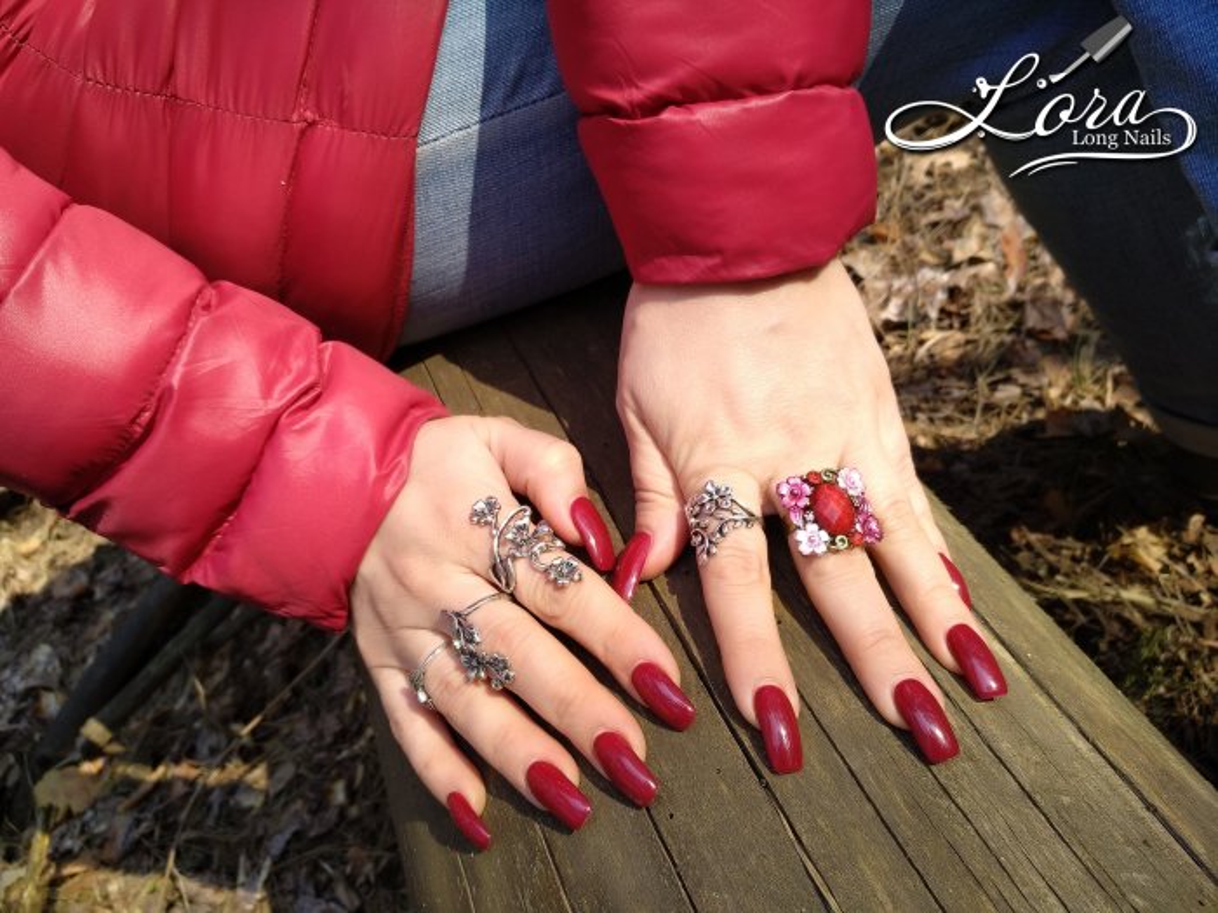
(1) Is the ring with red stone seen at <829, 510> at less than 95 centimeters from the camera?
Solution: Yes.
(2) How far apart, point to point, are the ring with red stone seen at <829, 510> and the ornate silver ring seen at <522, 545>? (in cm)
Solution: ~10.5 centimeters.
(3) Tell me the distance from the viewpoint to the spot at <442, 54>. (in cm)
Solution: ~47.3 centimeters.
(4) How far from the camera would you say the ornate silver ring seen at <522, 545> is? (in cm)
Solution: ~44.4 centimeters.
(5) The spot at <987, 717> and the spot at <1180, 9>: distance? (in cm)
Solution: ~24.3 centimeters.
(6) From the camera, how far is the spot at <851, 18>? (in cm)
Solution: ~44.1 centimeters.
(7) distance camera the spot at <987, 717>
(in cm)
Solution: ~42.0 centimeters.
